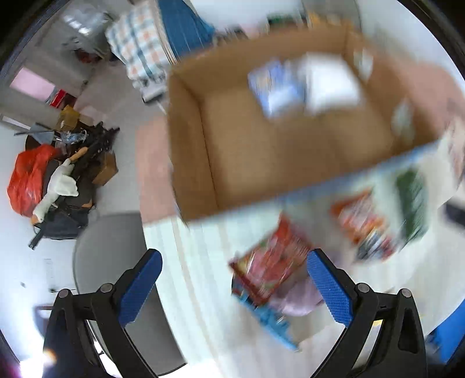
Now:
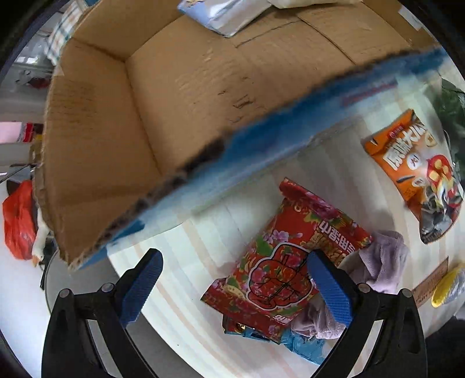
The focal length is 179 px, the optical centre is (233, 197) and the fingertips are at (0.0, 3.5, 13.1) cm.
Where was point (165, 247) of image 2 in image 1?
[201, 237]
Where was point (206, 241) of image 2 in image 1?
[230, 237]
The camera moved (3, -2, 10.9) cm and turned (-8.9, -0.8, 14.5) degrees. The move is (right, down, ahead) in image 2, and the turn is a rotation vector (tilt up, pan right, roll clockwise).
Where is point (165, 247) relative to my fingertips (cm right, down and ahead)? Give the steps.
Same point in image 1: (201, 237)
Lens distortion: too large to triangulate
Depth: about 15.4 cm
Right of the camera: about -6.4 cm
Down from the camera: about 4.6 cm
Offset = (right, down, depth) - fingertips = (-6.4, 4.6, 15.4) - (0.0, 3.5, 13.1) = (-6.4, 1.1, 2.3) cm
If I closed now, would that point be between the fingertips? no
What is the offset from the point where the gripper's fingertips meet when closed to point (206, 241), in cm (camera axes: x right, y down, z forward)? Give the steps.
Same point in image 1: (230, 237)
Lens distortion: small
Corrected for the turn = (230, 237) rotated by (8.9, 0.8, -14.5) degrees = (239, 208)
Shift in x = 239 - 206 = 33 px
Pixels from centre = 239 - 233 = 6 px
Depth = (focal length * move right - pixels from centre * move ahead) / shift = (179 * 3 - 6 * 10.9) / 33 = (537 - 65.4) / 33 = 471.6 / 33 = 14.3 cm
Right of the camera = (x - centre x) * depth / focal length = (206 - 233) * 14.3 / 179 = -2.2 cm
Down from the camera = (y - centre y) * depth / focal length = (241 - 197) * 14.3 / 179 = 3.5 cm
Offset = (right, down, depth) - fingertips = (-2.2, 3.5, 14.3) - (0.0, 3.5, 13.1) = (-2.2, 0.0, 1.2) cm
If I closed now, would that point be between the fingertips? maybe
